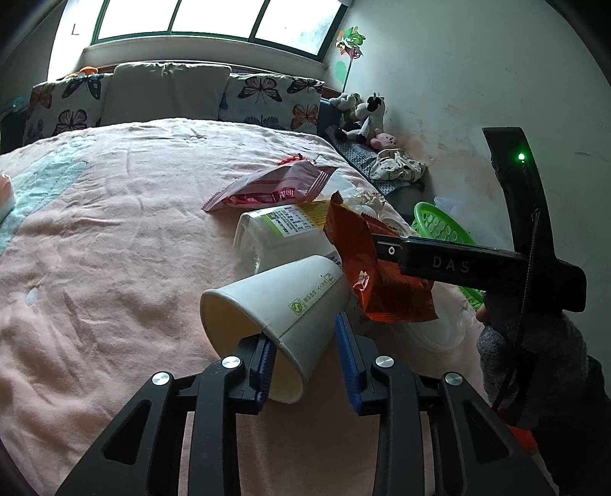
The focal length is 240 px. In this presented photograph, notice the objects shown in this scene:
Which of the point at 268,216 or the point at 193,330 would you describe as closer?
the point at 193,330

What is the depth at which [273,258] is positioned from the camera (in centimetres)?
15.9

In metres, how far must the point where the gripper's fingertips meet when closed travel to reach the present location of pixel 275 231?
0.064

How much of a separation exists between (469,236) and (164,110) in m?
1.200

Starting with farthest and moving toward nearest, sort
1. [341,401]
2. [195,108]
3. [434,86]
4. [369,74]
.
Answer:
[369,74] > [434,86] > [195,108] > [341,401]

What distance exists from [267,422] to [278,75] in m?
1.314

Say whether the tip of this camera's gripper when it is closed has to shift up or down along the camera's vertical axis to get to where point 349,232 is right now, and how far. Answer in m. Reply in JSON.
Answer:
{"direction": "up", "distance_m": 0.053}

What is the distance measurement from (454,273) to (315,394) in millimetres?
116

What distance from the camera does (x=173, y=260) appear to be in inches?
6.85

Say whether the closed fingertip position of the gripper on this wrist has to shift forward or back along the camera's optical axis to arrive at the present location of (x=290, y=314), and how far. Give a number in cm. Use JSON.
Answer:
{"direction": "back", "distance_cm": 2.5}

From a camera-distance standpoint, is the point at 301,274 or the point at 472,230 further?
the point at 472,230

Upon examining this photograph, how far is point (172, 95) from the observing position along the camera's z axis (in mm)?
712

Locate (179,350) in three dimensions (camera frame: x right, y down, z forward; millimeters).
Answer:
(-81, 59, 129)

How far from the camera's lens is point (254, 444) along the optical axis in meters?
0.104

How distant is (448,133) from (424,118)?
18.2 centimetres

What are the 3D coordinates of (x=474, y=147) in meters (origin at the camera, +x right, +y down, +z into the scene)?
(0.802, -0.530, 0.799)

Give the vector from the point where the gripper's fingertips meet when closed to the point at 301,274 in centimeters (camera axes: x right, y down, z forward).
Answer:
(-0.1, -2.6, 0.3)

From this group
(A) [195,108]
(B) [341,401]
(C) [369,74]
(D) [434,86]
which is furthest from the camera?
(C) [369,74]

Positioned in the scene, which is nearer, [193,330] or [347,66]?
[193,330]

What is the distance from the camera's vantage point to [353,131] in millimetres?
1201

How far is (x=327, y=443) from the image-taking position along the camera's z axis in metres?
0.117

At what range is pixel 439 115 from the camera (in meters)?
0.909

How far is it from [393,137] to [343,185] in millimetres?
1014

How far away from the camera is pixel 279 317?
0.100 metres

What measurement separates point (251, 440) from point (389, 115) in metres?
1.564

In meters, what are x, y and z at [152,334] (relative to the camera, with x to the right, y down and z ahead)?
(-0.102, 0.050, 0.128)

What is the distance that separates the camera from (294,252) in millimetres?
163
